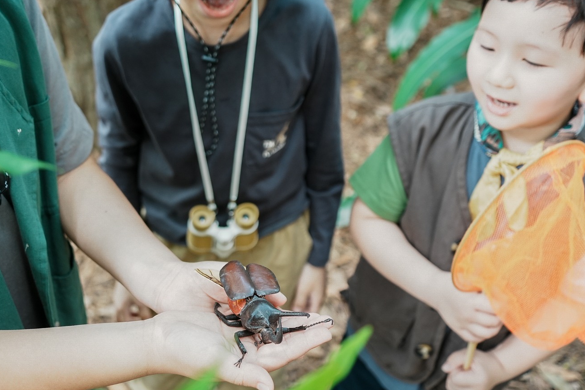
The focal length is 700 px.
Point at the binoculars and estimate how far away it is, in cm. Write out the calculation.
Location: (222, 235)
Edge pixels: (187, 234), (257, 226)
Span in the image = sqrt((257 - 187)^2 + (234 - 226)^2) = 70 px
Physical span ≈ 8.6 cm
Depth = focal length * physical span / span in the image = 700 * 8.6 / 70 = 86.0 cm
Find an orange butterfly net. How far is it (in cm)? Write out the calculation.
Location: (541, 255)
Edge pixels: (531, 163), (548, 348)
Span in the image = sqrt((548 - 531)^2 + (348 - 163)^2) = 186 px
Physical span ≈ 17.2 cm
Depth = focal length * physical span / span in the image = 700 * 17.2 / 186 = 64.7 cm
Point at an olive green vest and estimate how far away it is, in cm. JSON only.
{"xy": [448, 222], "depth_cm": 72.9}
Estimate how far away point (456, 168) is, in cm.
71.8
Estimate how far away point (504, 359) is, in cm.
74.0
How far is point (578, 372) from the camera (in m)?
1.11
